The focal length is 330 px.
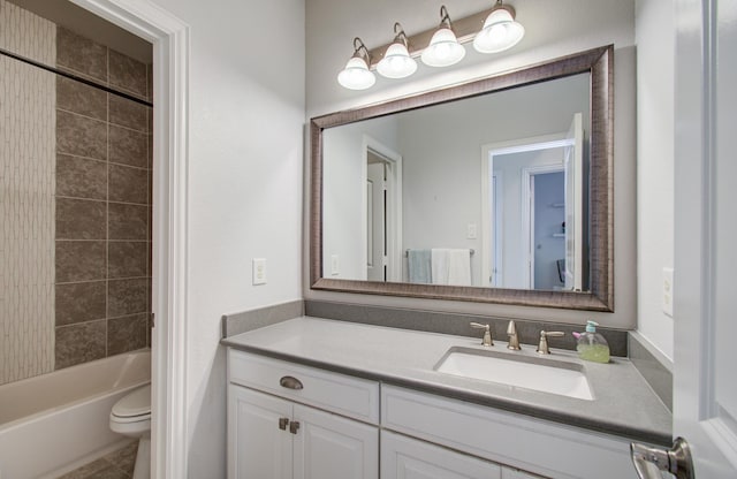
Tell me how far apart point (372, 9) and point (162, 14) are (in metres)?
0.97

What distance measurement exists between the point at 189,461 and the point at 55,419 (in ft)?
2.83

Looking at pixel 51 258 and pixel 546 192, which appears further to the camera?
pixel 51 258

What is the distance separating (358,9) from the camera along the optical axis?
1.70 metres

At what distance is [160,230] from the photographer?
1.23 meters

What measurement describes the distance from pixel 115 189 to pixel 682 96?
2834 mm

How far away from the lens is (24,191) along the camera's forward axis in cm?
185

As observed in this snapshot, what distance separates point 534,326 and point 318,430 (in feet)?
2.90

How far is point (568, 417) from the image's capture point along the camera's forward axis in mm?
775

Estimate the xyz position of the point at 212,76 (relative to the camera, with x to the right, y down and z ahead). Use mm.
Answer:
(-647, -676, 1361)

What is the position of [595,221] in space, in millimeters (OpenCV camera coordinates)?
(814, -64, 1174)

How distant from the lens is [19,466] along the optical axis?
56.7 inches

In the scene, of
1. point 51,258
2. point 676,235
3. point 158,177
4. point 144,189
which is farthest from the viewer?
point 144,189

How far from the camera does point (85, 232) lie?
2104 mm

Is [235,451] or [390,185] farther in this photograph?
[390,185]

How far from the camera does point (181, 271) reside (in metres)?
1.23

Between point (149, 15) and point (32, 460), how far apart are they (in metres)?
1.97

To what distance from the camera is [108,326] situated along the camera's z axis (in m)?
2.22

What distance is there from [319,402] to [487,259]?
2.87 feet

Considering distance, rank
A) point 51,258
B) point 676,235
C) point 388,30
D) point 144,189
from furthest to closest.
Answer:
1. point 144,189
2. point 51,258
3. point 388,30
4. point 676,235

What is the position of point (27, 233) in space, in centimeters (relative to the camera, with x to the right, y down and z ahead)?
(-194, -4, 186)

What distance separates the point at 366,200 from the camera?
1735 millimetres

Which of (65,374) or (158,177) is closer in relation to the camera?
(158,177)
